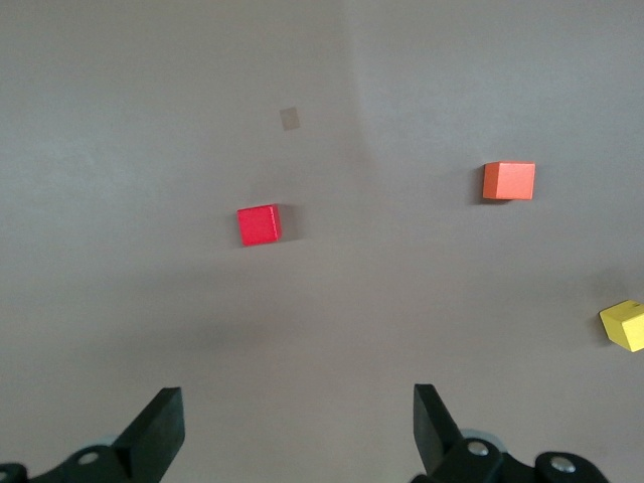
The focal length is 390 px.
As far as I can tell, the spot at (344, 239) is 0.57 m from the camera.
The depth of the spot at (510, 305) is 0.58 m.
The spot at (510, 305) and the spot at (321, 327) sit about 0.29 m from each other.
Measured from the camera, the spot at (193, 427) is 0.62 m away.
